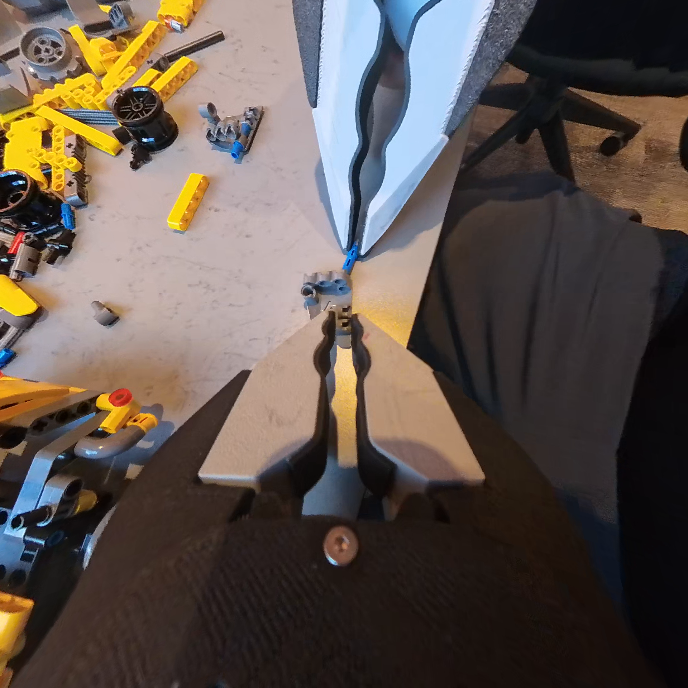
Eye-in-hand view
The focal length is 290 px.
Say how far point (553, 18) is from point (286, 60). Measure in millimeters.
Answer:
The estimated distance from point (286, 60) to point (553, 18) is 173 mm.
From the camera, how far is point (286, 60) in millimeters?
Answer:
The photo places point (286, 60) at a depth of 212 mm.
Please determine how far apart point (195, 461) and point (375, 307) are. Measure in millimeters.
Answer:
As the crow flies, point (195, 461) to point (375, 307) is 114 mm.
